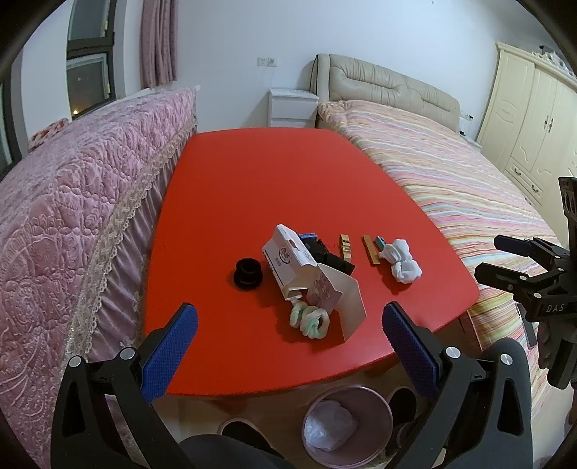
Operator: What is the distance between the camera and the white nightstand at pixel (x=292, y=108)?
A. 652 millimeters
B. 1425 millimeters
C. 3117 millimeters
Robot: B. 1425 millimeters
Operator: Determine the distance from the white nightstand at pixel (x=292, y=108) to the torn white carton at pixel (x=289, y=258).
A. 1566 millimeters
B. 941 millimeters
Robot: A. 1566 millimeters
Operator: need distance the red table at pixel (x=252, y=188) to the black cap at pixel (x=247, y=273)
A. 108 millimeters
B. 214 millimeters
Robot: B. 214 millimeters
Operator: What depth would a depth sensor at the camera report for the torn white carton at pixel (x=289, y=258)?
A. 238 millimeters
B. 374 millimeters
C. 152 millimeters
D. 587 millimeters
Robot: A. 238 millimeters
